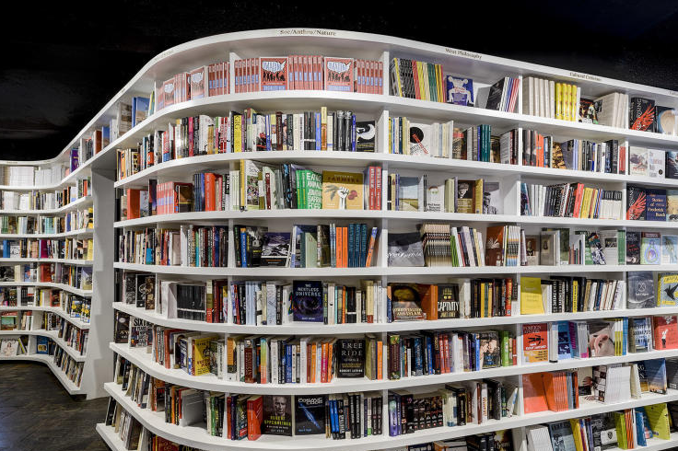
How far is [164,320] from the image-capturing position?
2.73 m

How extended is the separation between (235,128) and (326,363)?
1461 mm

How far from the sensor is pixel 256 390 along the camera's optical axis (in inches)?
93.8

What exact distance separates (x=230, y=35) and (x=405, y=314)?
1925 mm

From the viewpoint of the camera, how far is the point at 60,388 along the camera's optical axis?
198 inches

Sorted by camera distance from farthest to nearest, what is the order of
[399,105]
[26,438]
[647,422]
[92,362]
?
1. [92,362]
2. [26,438]
3. [647,422]
4. [399,105]

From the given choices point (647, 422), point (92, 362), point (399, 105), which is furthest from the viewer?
point (92, 362)

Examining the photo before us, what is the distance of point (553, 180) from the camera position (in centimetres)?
298

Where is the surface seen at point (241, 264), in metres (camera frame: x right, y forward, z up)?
(-0.55, 2.48, -0.23)

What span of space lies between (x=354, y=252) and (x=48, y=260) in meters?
5.21

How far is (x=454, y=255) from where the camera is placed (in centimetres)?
258

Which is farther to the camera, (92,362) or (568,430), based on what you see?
(92,362)

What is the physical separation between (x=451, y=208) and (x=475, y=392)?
1.17 m

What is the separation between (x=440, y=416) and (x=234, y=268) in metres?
1.54

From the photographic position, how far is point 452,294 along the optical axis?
257 cm

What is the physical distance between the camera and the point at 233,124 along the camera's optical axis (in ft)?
8.41

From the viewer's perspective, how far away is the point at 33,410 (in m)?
4.34

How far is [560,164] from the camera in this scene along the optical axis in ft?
9.54

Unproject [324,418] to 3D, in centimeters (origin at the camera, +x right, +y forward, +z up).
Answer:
(-8, 243, -113)

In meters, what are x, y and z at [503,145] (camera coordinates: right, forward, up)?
(1.11, 2.79, 0.53)

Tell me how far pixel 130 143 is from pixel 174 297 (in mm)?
1465

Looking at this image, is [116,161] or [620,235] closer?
[620,235]

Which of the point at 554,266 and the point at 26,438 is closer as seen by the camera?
the point at 554,266
